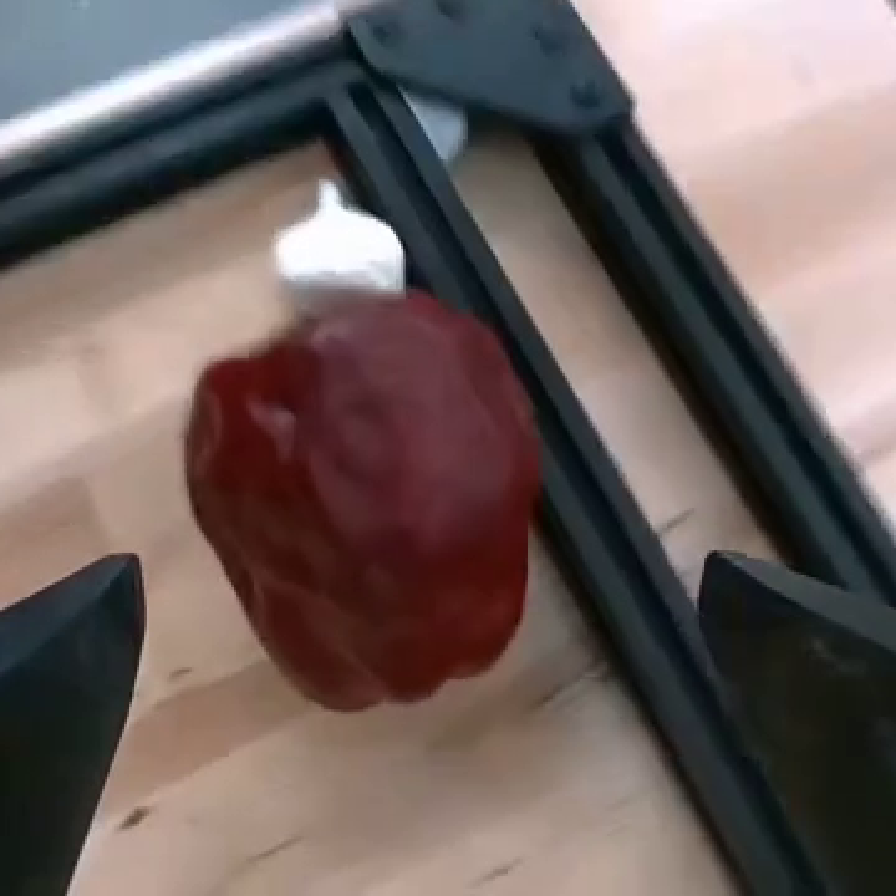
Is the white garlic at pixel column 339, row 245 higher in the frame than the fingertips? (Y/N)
Y
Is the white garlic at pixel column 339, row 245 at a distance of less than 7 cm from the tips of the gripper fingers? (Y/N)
N
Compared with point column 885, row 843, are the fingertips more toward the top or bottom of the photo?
top
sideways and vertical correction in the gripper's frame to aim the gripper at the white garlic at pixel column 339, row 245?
left 1.7 cm and up 3.2 cm
